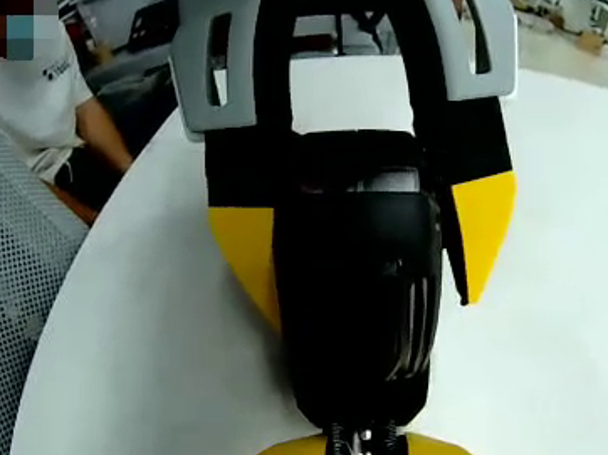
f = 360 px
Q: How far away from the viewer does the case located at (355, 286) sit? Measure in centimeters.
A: Estimated at 8.7 centimeters.
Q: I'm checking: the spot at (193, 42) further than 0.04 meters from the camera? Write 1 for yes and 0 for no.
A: 1
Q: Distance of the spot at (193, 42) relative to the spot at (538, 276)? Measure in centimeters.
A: Roughly 18.5 centimeters in a straight line.
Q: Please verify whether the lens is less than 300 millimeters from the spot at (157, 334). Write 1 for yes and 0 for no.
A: 1
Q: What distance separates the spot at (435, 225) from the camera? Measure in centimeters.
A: I'd say 8.8 centimeters.
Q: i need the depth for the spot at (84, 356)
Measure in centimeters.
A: The depth is 16.1 centimeters.
